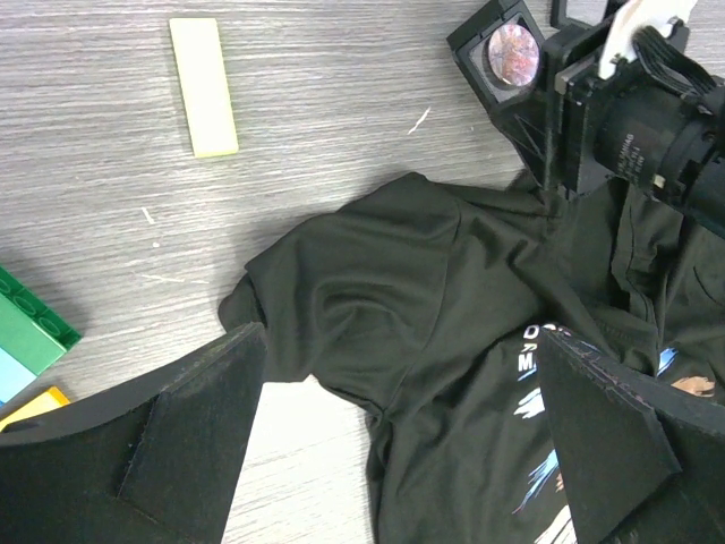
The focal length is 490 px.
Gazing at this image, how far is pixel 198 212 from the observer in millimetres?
309

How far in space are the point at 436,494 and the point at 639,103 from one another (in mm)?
288

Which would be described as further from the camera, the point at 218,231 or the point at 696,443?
the point at 218,231

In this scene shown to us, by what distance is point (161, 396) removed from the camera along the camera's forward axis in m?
0.092

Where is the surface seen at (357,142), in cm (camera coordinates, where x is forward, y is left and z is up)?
(33.2, 0.3, 8.7)

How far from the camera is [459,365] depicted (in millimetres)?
361

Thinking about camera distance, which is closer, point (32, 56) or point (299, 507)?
point (32, 56)

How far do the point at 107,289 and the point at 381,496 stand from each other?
0.746ft

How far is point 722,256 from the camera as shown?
42.8cm

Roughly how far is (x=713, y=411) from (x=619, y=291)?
35.9 centimetres

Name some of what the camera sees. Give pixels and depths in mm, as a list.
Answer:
- table (64, 170): 287 mm
- shirt (381, 285): 312 mm

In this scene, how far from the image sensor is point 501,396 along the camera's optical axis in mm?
371

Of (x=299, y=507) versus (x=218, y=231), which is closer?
(x=218, y=231)

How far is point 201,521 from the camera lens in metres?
0.107

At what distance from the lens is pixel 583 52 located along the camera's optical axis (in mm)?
230

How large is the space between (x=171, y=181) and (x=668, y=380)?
1.402 feet

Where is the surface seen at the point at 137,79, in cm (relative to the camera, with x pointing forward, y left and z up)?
(29.2, 12.8, 11.0)

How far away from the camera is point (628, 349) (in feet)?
1.168
